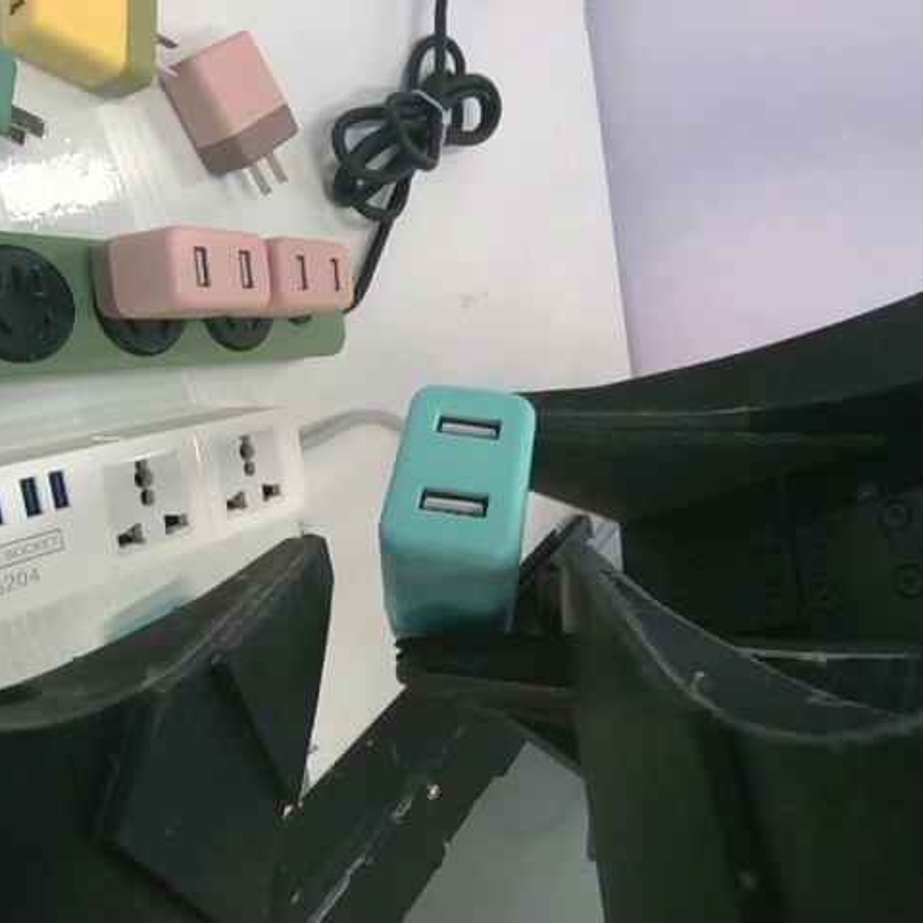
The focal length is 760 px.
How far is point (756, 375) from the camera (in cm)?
16.6
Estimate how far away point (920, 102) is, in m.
0.60
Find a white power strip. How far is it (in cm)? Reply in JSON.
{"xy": [93, 516], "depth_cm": 25.9}
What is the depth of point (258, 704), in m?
0.11
